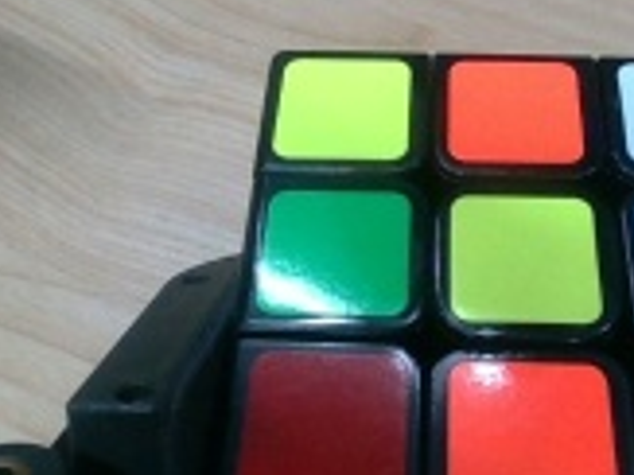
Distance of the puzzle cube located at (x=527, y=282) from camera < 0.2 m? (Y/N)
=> Y.
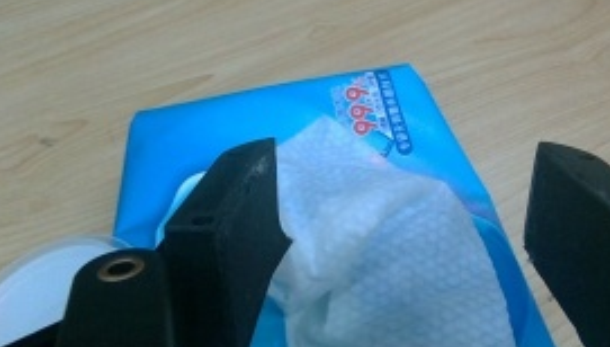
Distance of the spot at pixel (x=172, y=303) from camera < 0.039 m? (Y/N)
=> N.
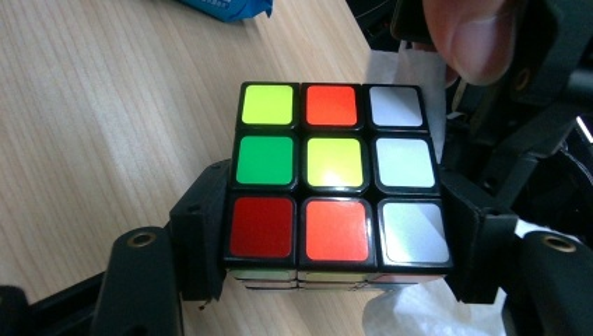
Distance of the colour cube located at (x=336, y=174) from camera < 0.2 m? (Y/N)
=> Y.
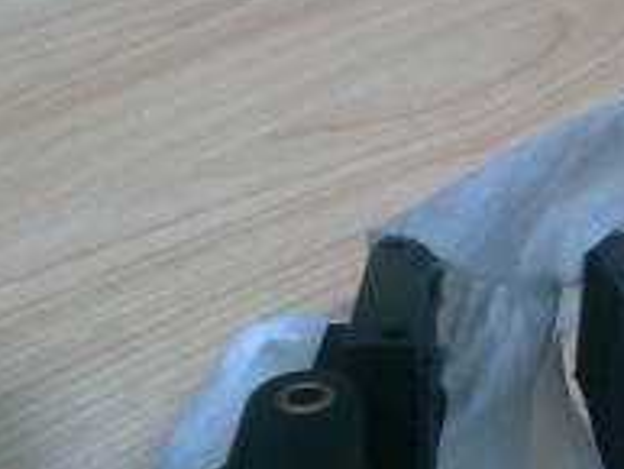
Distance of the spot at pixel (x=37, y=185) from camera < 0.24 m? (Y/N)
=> Y.
